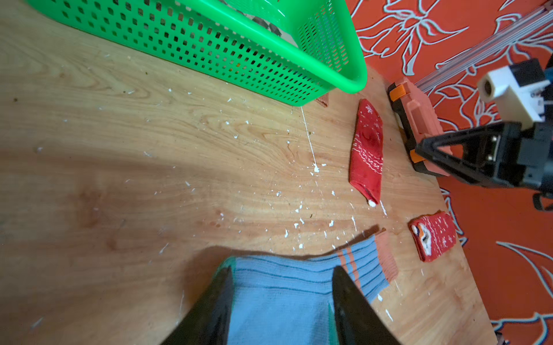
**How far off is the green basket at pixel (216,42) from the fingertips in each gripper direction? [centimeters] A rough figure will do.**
left 6 centimetres, up 10 centimetres, forward 14 centimetres

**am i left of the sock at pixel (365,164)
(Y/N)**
Y

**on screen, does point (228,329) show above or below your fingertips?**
below

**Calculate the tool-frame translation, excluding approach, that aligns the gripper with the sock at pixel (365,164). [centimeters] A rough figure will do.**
right 16 centimetres, down 7 centimetres

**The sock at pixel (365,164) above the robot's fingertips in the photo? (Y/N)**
Y

